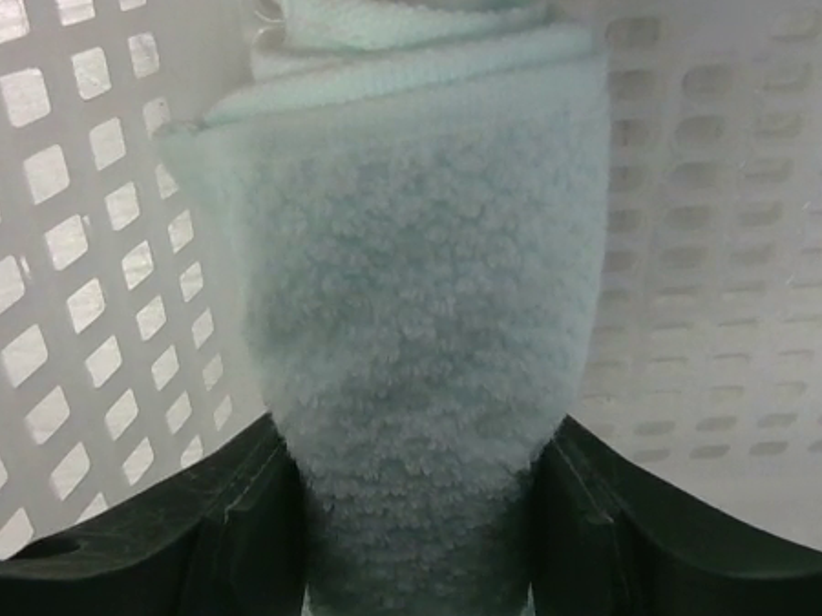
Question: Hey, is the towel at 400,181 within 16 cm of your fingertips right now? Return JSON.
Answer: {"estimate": true}

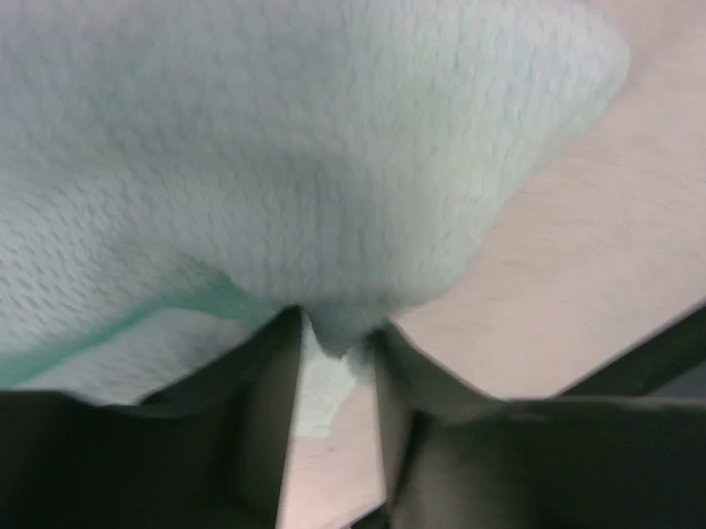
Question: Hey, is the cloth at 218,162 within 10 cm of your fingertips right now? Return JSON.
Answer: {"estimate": true}

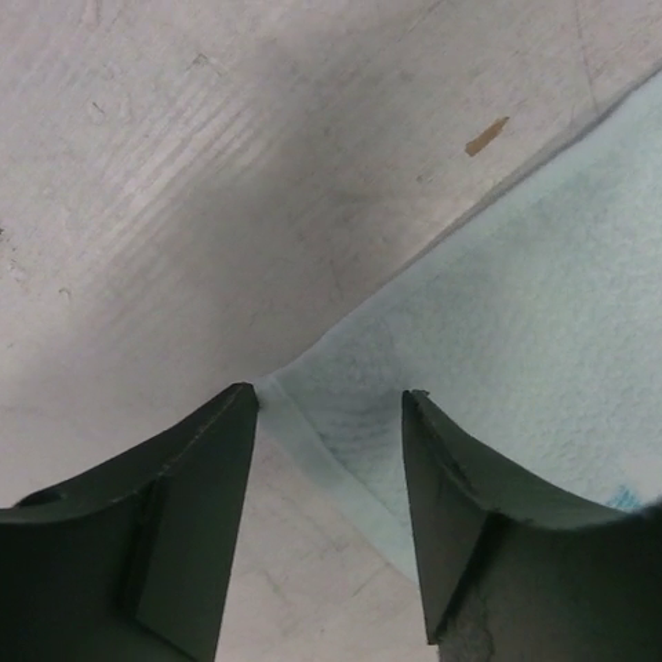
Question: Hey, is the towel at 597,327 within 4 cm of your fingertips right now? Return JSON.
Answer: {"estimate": false}

